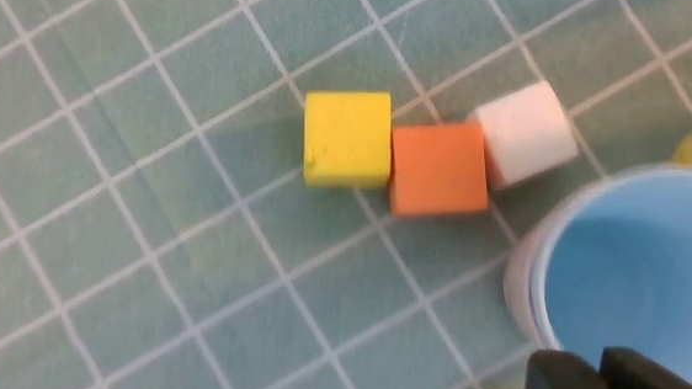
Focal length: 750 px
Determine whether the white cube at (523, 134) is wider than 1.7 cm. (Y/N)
Y

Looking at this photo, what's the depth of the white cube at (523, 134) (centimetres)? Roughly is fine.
The white cube at (523, 134) has a depth from the camera of 31 cm.

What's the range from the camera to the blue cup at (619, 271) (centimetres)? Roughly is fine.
The blue cup at (619, 271) is at a depth of 31 cm.

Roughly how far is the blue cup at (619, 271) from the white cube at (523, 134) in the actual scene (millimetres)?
The estimated distance from the white cube at (523, 134) to the blue cup at (619, 271) is 70 mm.

